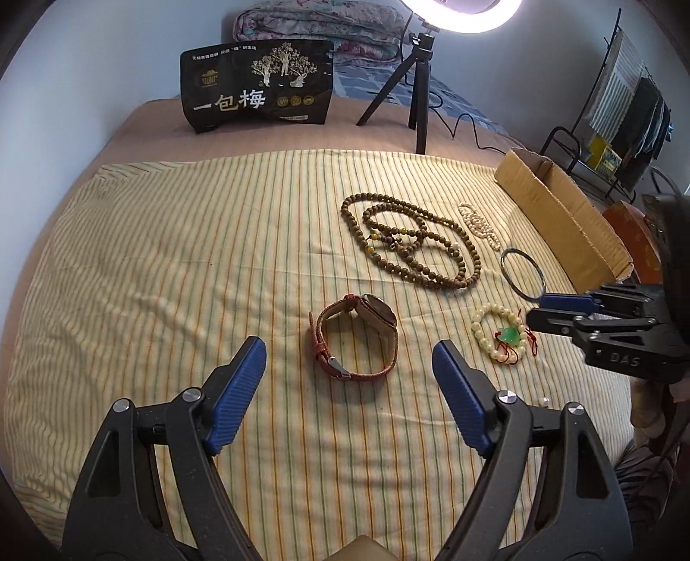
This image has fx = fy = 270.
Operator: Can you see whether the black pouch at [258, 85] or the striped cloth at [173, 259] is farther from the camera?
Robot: The black pouch.
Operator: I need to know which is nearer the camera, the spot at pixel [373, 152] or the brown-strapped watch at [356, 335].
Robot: The brown-strapped watch at [356, 335].
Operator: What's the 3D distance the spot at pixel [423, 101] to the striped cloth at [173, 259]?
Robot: 38.1 cm.
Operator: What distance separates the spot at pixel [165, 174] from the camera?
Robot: 23.0 cm.
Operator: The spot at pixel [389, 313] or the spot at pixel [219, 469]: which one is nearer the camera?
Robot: The spot at pixel [219, 469].
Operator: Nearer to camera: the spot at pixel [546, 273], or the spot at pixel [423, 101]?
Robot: The spot at pixel [546, 273].
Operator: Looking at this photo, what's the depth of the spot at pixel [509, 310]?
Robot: 22.3 cm.
